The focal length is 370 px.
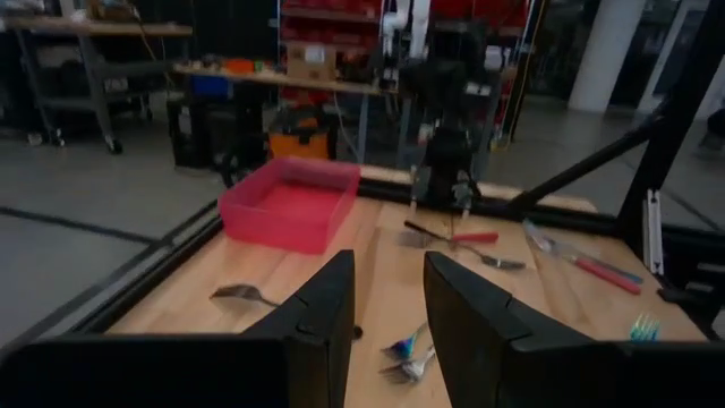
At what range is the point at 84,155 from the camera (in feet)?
9.962

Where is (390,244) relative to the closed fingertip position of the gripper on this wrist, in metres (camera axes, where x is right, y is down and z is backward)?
(0.033, 0.044, -0.520)

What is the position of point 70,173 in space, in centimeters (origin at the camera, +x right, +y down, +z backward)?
(-219.9, -25.2, -271.0)

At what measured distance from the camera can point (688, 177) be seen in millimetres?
3619

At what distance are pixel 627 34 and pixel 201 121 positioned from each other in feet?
15.330

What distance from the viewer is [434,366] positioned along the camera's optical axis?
0.406 meters

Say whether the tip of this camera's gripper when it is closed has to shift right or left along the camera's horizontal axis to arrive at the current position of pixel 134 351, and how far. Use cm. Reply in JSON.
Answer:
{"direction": "left", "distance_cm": 3.2}

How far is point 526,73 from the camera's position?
12.236ft

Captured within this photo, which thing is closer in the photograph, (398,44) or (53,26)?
(398,44)

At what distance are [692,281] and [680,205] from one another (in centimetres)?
299.2

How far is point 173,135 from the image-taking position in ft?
9.549

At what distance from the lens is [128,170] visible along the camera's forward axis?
285.5 cm

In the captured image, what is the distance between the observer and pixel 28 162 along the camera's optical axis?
2835 millimetres

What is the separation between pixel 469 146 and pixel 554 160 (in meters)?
3.407

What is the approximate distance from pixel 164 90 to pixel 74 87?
2.726 feet

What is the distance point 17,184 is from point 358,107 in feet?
8.692

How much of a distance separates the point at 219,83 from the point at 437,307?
11.209 ft

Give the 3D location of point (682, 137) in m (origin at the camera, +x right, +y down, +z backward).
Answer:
(0.534, -0.117, -0.609)

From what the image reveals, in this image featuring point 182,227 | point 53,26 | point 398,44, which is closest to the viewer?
point 182,227

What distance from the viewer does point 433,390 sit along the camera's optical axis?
0.379 m

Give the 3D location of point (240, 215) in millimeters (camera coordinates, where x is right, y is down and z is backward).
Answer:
(-193, 13, -571)

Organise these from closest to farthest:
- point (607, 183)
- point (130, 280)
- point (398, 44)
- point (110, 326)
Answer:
point (110, 326)
point (130, 280)
point (398, 44)
point (607, 183)

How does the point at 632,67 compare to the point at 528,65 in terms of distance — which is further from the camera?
the point at 632,67

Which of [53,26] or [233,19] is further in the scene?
[233,19]

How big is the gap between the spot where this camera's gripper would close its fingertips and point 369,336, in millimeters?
356

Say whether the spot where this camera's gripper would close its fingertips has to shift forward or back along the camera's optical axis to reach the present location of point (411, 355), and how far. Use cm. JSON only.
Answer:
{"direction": "forward", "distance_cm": 30.8}

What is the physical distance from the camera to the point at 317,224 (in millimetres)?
549
